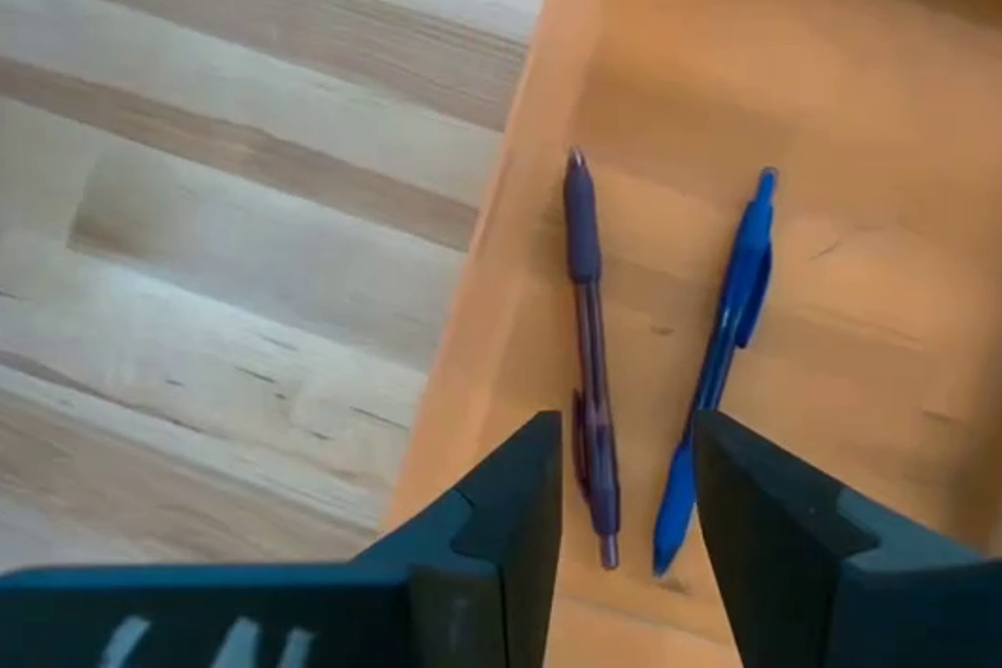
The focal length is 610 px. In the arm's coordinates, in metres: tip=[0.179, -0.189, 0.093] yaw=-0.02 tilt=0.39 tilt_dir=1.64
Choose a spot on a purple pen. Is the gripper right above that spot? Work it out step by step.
Purple pen: pixel (596, 467)
Where the gripper would land: (619, 392)
Error right in the picture ~ -0.008 m
Error up in the picture ~ -0.026 m
Picture right, in the arm's axes = (cos(yaw), sin(yaw)) = (cos(-0.02), sin(-0.02)) = (1.000, -0.020)
Picture up, in the arm's axes = (-sin(yaw), cos(yaw)) = (0.020, 1.000)
Move = error right * picture right + error up * picture up = -0.008 * (1.000, -0.020) + (-0.026) * (0.020, 1.000) = (-0.009, -0.026) m
New position = tip + move = (0.179, -0.189) + (-0.009, -0.026) = (0.170, -0.215) m
Length of the move = sqrt((-0.009)**2 + (-0.026)**2) = 0.028 m
Lined up (within 0.02 m)? 0.028 >= 0.02, so no
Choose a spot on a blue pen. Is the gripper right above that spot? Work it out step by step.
Blue pen: pixel (746, 275)
Where the gripper would land: (619, 392)
Error right in the picture ~ 0.043 m
Error up in the picture ~ 0.040 m
Picture right, in the arm's axes = (cos(yaw), sin(yaw)) = (cos(-0.02), sin(-0.02)) = (1.000, -0.020)
Picture up, in the arm's axes = (-sin(yaw), cos(yaw)) = (0.020, 1.000)
Move = error right * picture right + error up * picture up = 0.043 * (1.000, -0.020) + 0.040 * (0.020, 1.000) = (0.044, 0.039) m
New position = tip + move = (0.179, -0.189) + (0.044, 0.039) = (0.223, -0.150) m
Length of the move = sqrt(0.044**2 + 0.039**2) = 0.059 m
Lined up (within 0.02 m)? 0.059 >= 0.02, so no
